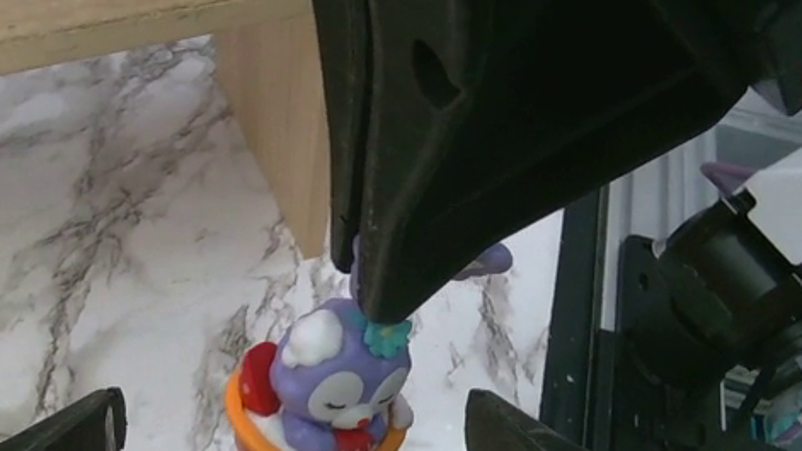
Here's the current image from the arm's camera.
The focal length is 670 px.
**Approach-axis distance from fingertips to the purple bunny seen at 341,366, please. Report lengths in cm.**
About 1.0 cm.

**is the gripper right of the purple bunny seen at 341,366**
No.

